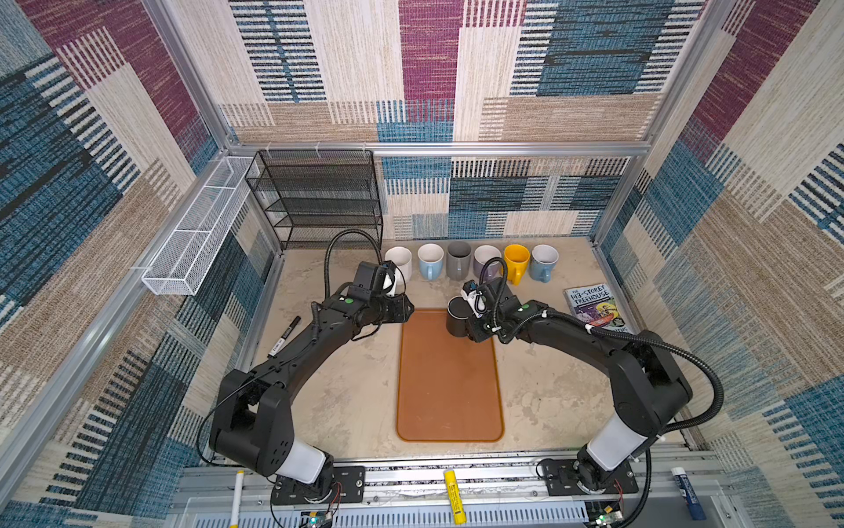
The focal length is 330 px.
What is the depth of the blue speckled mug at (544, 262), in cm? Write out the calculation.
Edge pixels: (539, 280), (548, 244)
Real span ≈ 11.9 cm
Span in the image = √((548 − 539)² + (280 − 244)²) = 37 px
Distance from the camera = focal length × real span / span in the image = 330 × 11.9 / 37 = 106.1 cm
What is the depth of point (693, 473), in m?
0.770
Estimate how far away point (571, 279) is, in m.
1.123
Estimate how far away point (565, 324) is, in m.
0.589
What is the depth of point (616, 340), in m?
0.513
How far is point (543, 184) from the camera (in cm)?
110.7
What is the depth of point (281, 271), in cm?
117.1
